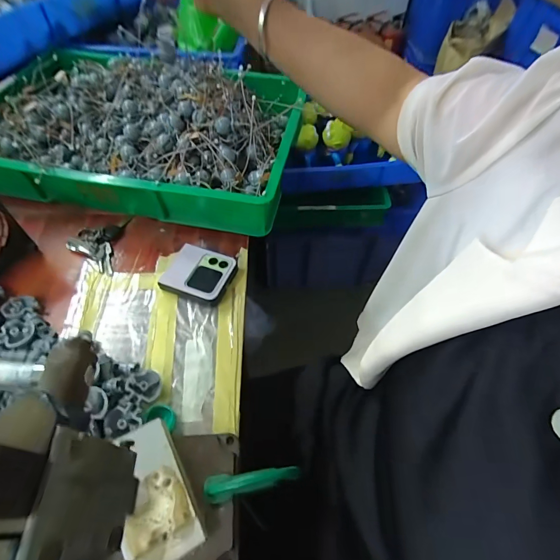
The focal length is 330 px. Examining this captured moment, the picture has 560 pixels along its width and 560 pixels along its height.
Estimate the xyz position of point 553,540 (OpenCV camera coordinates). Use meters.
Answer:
(0.126, 0.120, 0.152)

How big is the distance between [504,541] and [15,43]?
1093 millimetres

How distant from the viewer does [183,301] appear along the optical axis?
45.5cm

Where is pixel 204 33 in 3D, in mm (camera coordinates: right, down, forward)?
(-191, -620, 832)

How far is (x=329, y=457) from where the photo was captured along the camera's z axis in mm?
414

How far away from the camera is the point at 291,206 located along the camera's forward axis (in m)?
0.873

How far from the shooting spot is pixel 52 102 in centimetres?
62.2

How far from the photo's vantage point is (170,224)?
0.531 meters

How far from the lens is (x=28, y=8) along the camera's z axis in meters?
0.721

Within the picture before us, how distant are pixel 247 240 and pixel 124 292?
0.193 meters

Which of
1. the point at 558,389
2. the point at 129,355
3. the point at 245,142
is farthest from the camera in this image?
the point at 245,142

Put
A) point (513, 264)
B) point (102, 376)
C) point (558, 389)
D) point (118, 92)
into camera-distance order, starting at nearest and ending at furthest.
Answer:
point (558, 389)
point (513, 264)
point (102, 376)
point (118, 92)

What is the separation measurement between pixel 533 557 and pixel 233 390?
0.948 ft

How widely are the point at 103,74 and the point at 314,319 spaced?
84.3 centimetres

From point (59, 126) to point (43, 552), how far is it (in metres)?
0.663

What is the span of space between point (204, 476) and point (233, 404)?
8.1cm

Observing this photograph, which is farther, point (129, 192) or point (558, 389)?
point (129, 192)

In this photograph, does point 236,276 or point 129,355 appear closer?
point 129,355

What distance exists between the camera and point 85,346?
21.0cm

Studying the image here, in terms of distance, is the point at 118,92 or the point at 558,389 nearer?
the point at 558,389

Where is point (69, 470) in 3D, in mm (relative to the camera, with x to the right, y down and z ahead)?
(-95, 86, 149)

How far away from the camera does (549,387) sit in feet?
0.578

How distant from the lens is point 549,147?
217 millimetres
